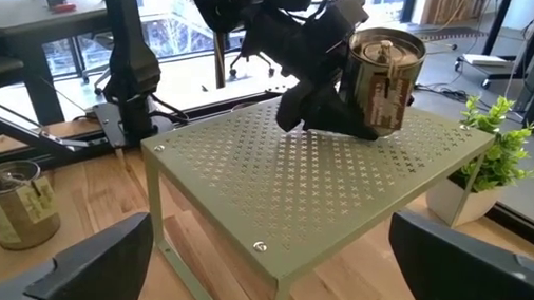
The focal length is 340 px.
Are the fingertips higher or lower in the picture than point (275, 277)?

higher

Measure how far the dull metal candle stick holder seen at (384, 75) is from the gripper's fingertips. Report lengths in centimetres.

27.1

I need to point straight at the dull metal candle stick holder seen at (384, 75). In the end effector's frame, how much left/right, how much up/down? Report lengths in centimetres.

right 12.1; up 2.2

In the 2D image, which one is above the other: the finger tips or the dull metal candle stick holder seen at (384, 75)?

the dull metal candle stick holder seen at (384, 75)

